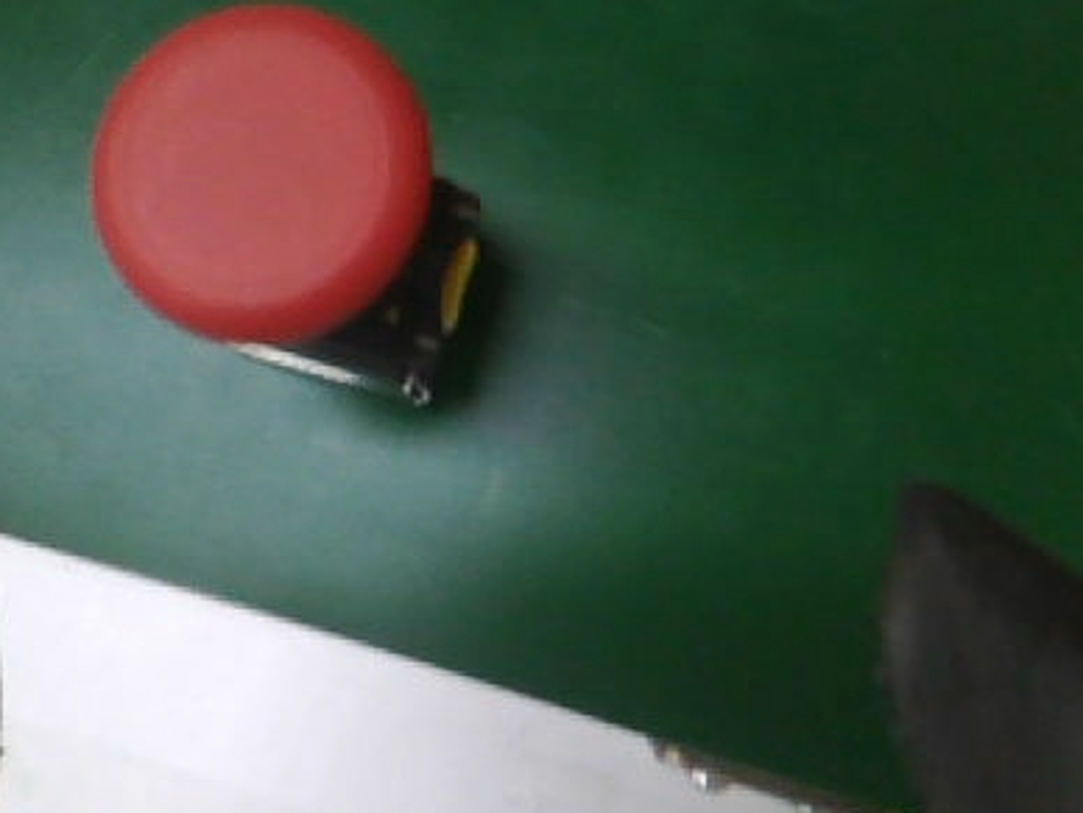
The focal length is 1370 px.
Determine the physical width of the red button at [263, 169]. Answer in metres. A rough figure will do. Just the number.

0.04

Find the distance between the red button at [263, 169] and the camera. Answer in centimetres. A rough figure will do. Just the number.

16

